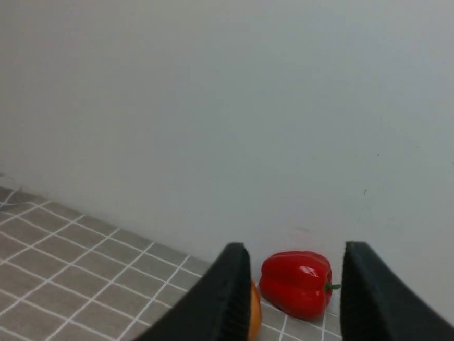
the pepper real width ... 8.7 centimetres.
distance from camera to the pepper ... 52.3 centimetres.
